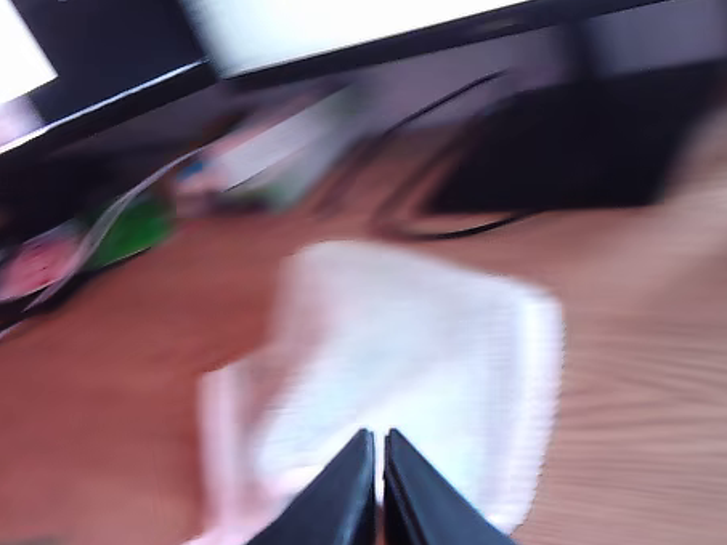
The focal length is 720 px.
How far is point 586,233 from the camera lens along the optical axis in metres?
0.435

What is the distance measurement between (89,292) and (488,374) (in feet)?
1.603

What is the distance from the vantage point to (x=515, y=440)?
12.80 inches

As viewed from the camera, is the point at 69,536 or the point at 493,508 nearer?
the point at 493,508

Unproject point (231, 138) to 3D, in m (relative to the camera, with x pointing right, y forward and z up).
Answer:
(-0.127, 0.708, 0.129)

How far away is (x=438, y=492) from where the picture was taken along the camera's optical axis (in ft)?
0.335

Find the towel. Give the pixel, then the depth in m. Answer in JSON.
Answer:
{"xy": [403, 369], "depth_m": 0.353}

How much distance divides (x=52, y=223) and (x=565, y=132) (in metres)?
0.611

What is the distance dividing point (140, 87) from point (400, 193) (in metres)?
0.269

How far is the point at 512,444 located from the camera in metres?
0.323

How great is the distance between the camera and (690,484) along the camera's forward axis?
10.71 inches

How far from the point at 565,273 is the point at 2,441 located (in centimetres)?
41.7

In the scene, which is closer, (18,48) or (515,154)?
(515,154)

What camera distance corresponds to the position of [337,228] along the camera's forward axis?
1.933 feet

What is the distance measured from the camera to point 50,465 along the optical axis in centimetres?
47.6

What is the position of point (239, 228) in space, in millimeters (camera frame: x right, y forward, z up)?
(-115, 679, 41)

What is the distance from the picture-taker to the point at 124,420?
48.2 centimetres

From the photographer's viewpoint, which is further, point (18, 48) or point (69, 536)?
point (18, 48)
